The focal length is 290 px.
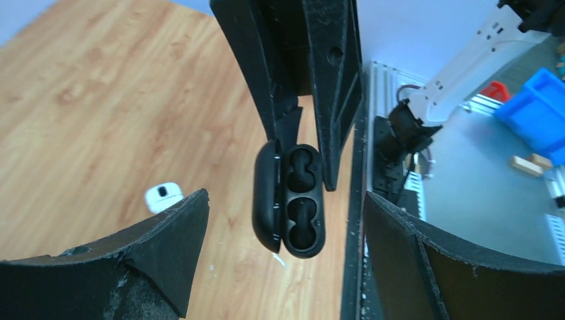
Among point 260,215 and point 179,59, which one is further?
point 179,59

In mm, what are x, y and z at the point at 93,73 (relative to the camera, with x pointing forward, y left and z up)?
(553, 376, 174)

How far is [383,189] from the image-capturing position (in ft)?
1.916

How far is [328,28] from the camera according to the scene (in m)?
0.146

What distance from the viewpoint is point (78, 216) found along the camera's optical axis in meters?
0.422

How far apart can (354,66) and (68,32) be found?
0.668m

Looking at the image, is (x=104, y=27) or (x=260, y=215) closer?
(x=260, y=215)

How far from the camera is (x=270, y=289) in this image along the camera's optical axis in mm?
442

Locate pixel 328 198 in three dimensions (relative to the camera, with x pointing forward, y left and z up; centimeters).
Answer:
(55.0, -7.8, -6.8)

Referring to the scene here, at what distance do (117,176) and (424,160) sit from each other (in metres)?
0.620

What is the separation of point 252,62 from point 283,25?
0.094 feet

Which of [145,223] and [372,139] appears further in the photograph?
[372,139]

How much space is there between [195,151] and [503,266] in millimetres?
514

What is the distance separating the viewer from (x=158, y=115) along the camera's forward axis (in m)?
0.543

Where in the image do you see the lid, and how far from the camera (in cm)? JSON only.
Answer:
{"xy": [266, 196], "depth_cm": 15.2}

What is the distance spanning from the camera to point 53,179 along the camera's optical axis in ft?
1.437

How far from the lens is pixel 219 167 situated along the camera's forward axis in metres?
0.523

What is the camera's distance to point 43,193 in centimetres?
42.5
